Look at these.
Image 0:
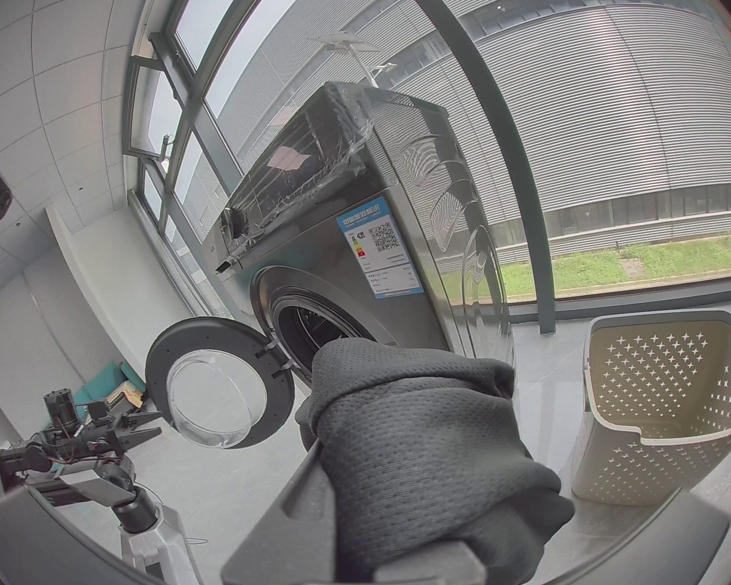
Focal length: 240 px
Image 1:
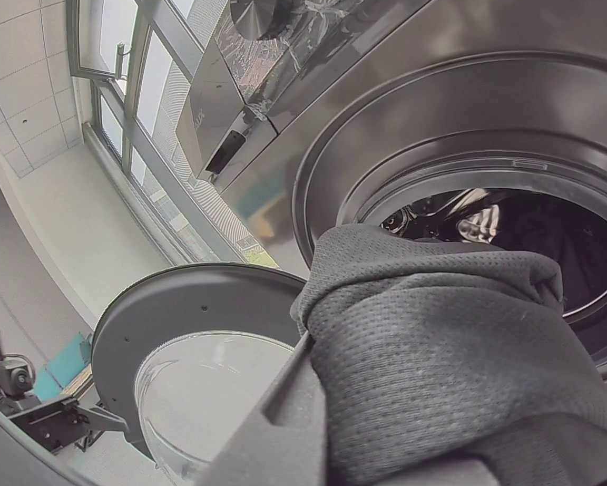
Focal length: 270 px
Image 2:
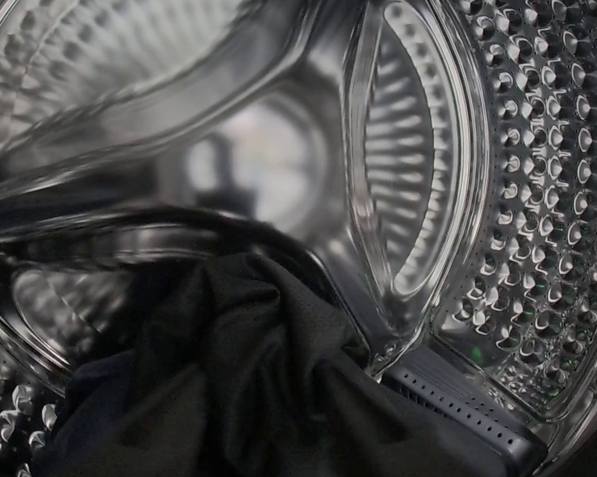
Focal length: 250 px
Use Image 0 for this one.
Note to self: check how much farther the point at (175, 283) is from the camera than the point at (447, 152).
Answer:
Approx. 276.6 centimetres.
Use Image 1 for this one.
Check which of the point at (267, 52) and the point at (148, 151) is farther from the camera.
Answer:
The point at (148, 151).
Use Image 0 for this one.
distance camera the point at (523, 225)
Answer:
Approx. 69.7 centimetres.
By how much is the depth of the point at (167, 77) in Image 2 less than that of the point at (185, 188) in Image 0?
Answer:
184.1 centimetres.
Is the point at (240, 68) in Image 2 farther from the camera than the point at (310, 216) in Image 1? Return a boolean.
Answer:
False
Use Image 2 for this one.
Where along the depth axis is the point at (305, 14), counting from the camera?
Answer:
Approx. 11.6 centimetres.
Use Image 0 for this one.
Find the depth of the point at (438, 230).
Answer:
Approx. 28.2 centimetres.
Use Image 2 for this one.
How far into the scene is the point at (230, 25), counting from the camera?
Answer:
Approx. 10.8 centimetres.
